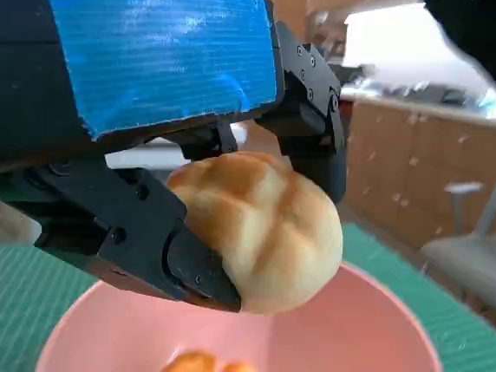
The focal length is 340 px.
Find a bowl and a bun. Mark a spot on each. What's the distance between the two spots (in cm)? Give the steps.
Bowl: pixel (347, 333), depth ~ 23.6 cm
Bun: pixel (264, 229), depth ~ 12.2 cm
Offset in the image plane ~ 10.8 cm
Depth offset = 23.6 - 12.2 = 11.4 cm
Total distance = sqrt(offset in the image plane**2 + depth offset**2) = sqrt(10.8**2 + 11.4**2) = 15.7 cm
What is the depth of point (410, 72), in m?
2.45
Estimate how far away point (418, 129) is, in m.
1.96
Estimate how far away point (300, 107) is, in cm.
12.6
